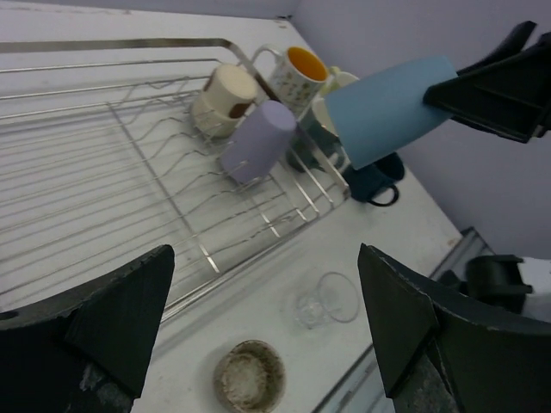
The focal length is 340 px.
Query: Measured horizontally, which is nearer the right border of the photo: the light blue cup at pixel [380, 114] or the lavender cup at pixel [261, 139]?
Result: the light blue cup
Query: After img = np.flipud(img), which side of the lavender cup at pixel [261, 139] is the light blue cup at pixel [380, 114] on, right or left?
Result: right
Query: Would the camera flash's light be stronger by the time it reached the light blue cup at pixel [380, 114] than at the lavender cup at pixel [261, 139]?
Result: yes
